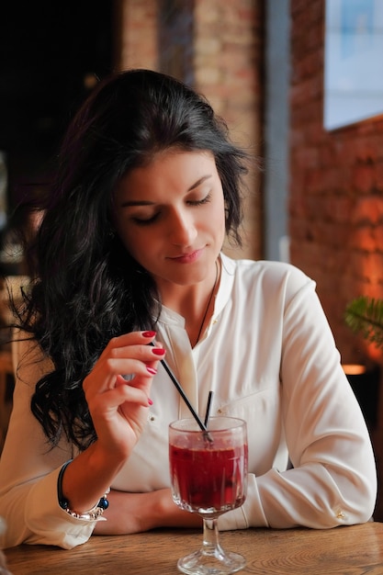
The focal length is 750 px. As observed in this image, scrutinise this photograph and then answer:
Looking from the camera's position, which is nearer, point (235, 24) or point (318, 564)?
point (318, 564)

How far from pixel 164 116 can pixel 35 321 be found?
525mm

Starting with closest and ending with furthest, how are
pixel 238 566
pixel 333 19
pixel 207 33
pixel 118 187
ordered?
pixel 238 566 → pixel 118 187 → pixel 333 19 → pixel 207 33

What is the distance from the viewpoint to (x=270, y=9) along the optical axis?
4.79 m

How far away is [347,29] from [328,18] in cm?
13

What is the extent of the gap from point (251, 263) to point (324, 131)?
6.03 ft

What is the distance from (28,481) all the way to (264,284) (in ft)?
2.24

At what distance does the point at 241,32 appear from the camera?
4.84 meters

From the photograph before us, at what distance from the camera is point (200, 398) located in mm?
1629

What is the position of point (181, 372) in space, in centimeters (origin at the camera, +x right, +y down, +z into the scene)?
(-2, 18, 162)

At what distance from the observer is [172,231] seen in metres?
1.46

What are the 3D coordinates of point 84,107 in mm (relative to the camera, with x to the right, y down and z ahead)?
(-217, -368, 1526)

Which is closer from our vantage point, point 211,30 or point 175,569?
point 175,569

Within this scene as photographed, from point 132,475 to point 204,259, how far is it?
475 mm

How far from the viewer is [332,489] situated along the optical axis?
1.39 m

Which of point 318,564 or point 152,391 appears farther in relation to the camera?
point 152,391

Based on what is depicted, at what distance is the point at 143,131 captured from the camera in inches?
57.2

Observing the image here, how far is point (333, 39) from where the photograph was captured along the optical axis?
3395 millimetres

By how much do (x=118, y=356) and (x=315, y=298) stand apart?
2.23 ft

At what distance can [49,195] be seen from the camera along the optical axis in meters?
1.60

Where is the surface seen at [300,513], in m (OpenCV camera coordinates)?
(0.20, 0.41, 1.35)

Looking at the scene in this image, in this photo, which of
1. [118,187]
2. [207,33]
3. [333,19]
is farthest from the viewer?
[207,33]

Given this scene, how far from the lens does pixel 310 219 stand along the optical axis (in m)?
3.70
